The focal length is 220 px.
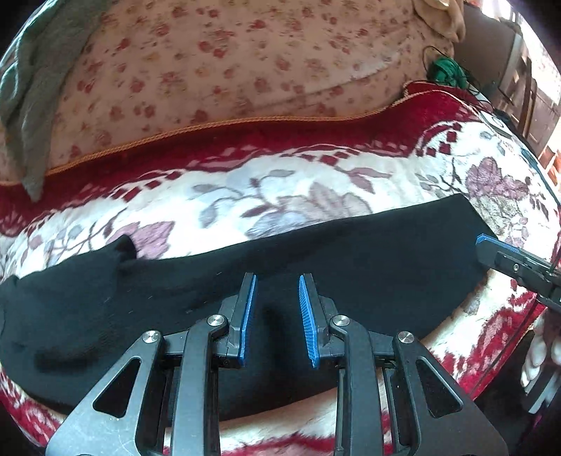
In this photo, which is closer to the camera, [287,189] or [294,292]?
[294,292]

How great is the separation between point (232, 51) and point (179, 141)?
0.625ft

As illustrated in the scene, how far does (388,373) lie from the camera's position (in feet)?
0.20

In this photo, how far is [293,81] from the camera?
0.32m

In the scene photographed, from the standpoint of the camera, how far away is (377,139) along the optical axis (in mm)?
369

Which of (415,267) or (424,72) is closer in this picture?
(415,267)

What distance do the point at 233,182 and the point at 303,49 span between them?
31.7 cm

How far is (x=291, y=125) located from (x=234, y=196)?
21.2 cm

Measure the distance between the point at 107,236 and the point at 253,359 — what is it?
20.6 centimetres

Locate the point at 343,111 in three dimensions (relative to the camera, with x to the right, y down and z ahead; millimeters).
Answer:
(133, -241, 376)

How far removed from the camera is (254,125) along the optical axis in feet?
1.11

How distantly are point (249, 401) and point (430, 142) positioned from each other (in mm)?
479

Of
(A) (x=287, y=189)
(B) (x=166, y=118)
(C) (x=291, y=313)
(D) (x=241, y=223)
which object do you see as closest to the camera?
(C) (x=291, y=313)

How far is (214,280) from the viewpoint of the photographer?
0.447 feet

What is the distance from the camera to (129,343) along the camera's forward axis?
10.0 cm

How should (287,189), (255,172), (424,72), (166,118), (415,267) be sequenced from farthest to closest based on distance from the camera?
(424,72) → (166,118) → (255,172) → (287,189) → (415,267)

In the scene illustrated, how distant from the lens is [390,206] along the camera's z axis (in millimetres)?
222

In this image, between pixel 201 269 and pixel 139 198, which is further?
pixel 139 198

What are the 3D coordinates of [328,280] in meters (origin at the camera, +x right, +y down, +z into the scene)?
(0.035, 0.035, 0.145)

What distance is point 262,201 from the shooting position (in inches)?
8.42

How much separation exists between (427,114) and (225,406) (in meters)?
0.54

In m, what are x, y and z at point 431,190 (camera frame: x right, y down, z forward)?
(0.232, -0.059, 0.261)

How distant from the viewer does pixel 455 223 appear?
190 mm
